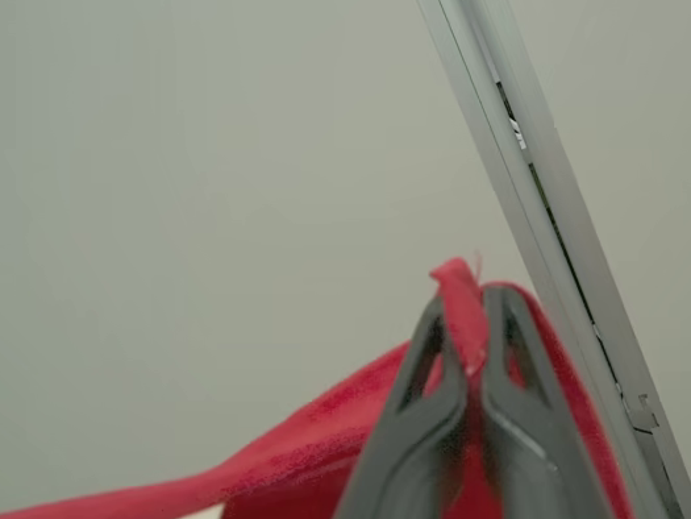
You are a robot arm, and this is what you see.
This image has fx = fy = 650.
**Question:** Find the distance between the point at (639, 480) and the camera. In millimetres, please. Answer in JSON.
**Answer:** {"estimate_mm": 579}

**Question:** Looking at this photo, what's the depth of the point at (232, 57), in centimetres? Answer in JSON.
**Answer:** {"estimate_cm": 68.7}

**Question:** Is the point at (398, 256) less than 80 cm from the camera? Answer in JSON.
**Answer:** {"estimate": true}

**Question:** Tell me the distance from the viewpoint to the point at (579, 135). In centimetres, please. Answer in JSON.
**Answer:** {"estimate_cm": 56.1}

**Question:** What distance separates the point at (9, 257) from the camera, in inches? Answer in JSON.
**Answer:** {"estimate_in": 33.8}

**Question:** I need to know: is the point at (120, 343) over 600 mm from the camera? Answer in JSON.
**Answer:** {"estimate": true}

